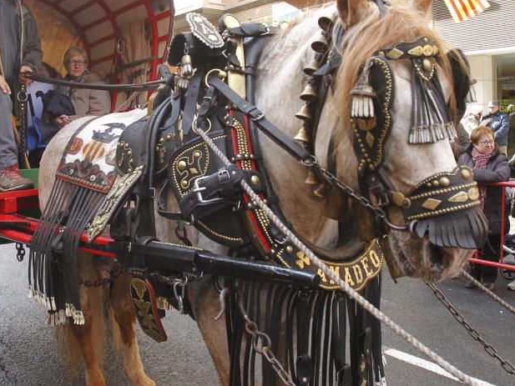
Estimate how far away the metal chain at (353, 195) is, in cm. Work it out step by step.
Opposite edges: (302, 160), (401, 231)
True size ≈ 37.6 cm
Size in the image = √((401 − 302)² + (231 − 160)²) = 122 px
Focal length ≈ 550 px
Distance = focal length × true size ÷ size in the image = 550 × 37.6 ÷ 122 = 169.5 cm
